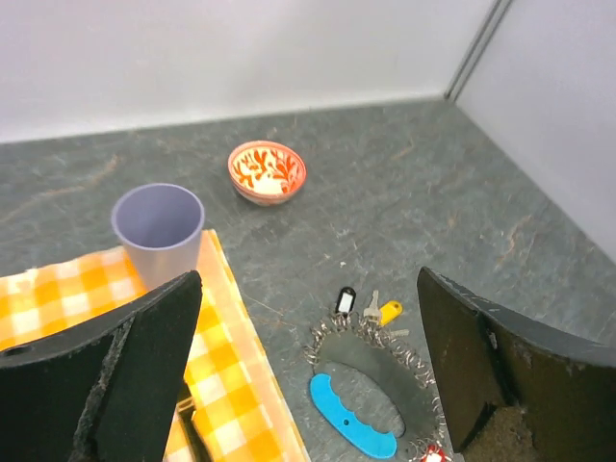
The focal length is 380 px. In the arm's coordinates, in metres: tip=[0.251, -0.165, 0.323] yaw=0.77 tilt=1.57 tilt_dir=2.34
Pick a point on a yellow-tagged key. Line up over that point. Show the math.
Yellow-tagged key: pixel (392, 308)
Spot straight below the gripper: (250, 439)
Gap right in the image ≈ 0.175 m
Gap up in the image ≈ 0.167 m
Image right, in the arm's axes = (cos(yaw), sin(yaw)) = (cos(0.77), sin(0.77)) = (0.718, 0.696)
Image up, in the arm's axes = (-sin(yaw), cos(yaw)) = (-0.696, 0.718)
Move = gap right × image right + gap up × image up = 0.175 × (0.718, 0.696) + 0.167 × (-0.696, 0.718) = (0.009, 0.242) m
Target = tip + move = (0.251, -0.165) + (0.009, 0.242) = (0.260, 0.077) m
Distance to move = √(0.009² + 0.242²) = 0.242 m
Lined up before the move (within 0.02 m)? 0.242 ≥ 0.02, so no
